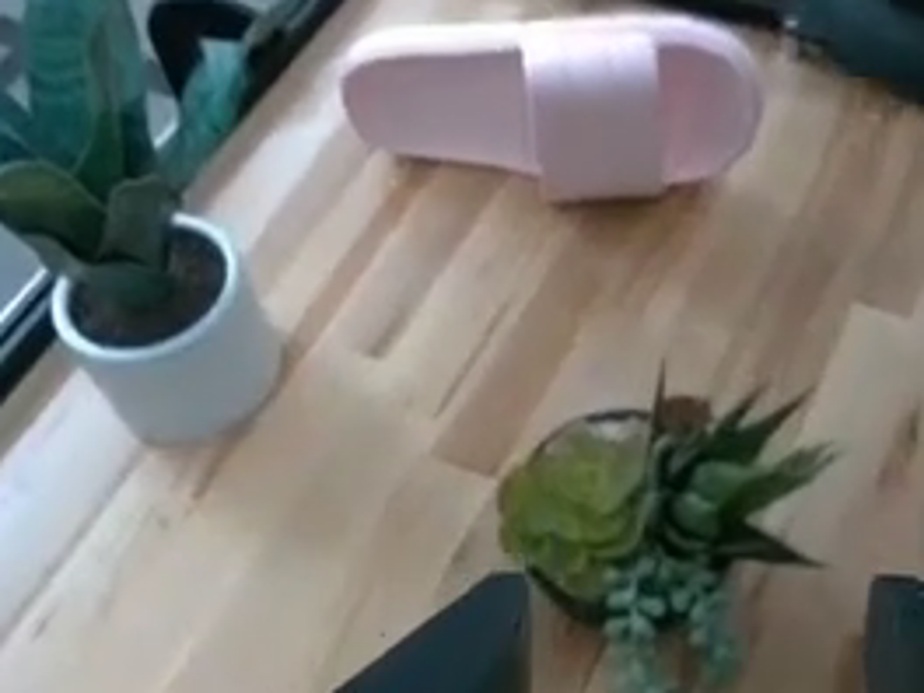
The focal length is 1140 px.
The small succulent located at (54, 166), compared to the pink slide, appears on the left side in the image.
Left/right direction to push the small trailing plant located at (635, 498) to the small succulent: left.
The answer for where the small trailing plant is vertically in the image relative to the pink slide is down.
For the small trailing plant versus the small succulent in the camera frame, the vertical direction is down.
